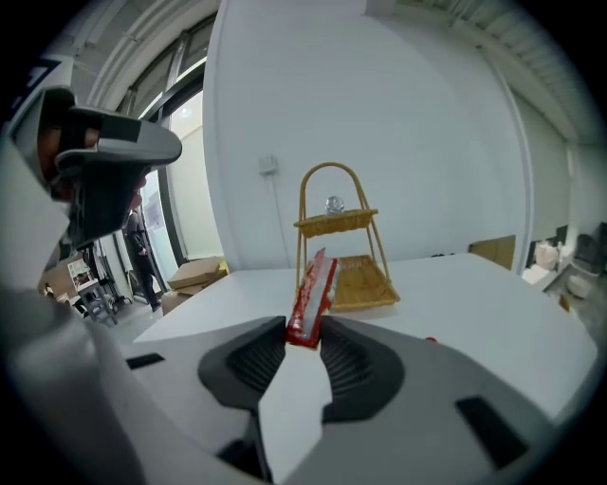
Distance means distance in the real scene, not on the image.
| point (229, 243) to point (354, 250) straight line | 68 cm |
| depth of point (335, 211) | 25 cm |
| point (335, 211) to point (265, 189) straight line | 54 cm |
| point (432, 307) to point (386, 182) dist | 54 cm |
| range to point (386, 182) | 57 cm |
